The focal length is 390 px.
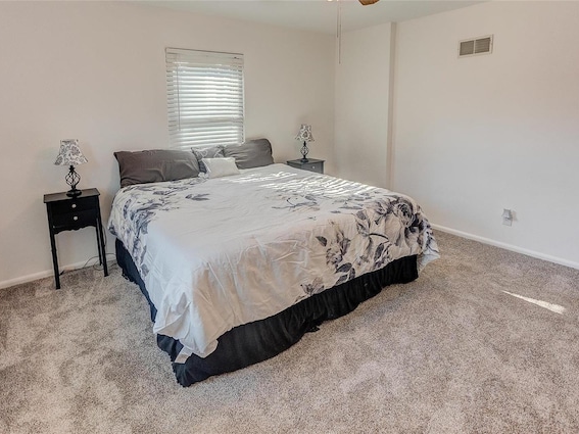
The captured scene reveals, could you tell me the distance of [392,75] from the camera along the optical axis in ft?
14.5

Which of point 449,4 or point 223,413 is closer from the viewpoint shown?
point 223,413

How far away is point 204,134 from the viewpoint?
404 cm

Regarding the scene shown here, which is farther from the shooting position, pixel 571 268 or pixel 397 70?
pixel 397 70

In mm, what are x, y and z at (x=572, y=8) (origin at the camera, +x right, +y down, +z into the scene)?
(2158, -1590, 3003)

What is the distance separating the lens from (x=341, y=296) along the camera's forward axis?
2576 mm

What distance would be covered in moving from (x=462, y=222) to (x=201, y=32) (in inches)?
128

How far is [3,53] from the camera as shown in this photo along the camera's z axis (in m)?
2.86

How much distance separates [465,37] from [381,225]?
2.31m

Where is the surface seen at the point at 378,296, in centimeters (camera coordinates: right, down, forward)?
(64, 58, 284)

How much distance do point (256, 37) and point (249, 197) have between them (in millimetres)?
2198

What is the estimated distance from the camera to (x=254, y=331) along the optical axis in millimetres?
2130

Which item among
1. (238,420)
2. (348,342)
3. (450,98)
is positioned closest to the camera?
(238,420)

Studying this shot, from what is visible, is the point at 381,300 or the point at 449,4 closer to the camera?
the point at 381,300

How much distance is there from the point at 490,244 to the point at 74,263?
3882mm

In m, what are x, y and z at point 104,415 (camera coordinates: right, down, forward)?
(-0.83, 0.89, 1.77)

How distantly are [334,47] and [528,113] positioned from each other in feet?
8.12

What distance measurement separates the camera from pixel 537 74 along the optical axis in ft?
10.8

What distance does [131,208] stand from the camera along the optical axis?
111 inches

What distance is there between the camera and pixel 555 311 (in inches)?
103

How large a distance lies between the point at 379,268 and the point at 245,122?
239cm

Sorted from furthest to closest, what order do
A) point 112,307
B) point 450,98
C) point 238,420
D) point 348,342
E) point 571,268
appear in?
point 450,98
point 571,268
point 112,307
point 348,342
point 238,420

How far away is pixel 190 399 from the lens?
6.12ft
